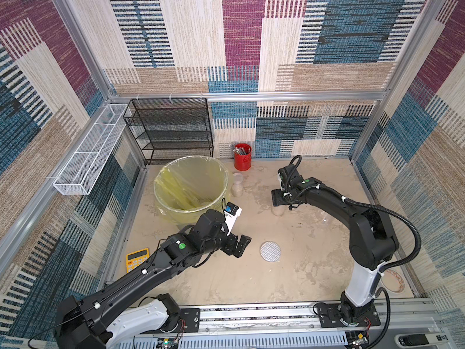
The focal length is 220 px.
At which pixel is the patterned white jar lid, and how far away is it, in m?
(270, 251), 0.893 m
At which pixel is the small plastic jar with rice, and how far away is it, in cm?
(237, 189), 104.2 cm
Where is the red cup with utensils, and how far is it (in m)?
(242, 151), 1.058 m
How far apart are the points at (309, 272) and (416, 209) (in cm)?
46.7
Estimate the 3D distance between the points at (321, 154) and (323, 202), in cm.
71.9
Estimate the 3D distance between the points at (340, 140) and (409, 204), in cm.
46.7
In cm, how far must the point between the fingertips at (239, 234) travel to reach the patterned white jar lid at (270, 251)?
20.9
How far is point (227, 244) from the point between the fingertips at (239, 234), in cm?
10.4
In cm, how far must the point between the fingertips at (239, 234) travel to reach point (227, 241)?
10.5
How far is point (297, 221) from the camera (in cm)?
99.1
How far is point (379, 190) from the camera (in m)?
1.060
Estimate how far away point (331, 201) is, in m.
0.597
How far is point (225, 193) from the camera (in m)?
0.752
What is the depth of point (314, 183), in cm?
68.4
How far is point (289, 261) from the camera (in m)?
0.876
